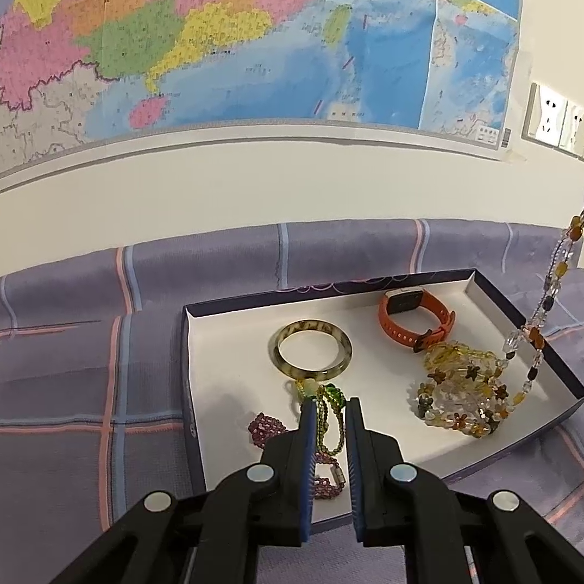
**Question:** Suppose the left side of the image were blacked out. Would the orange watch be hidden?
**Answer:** No

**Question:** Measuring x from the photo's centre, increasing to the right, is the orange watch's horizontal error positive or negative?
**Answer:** Positive

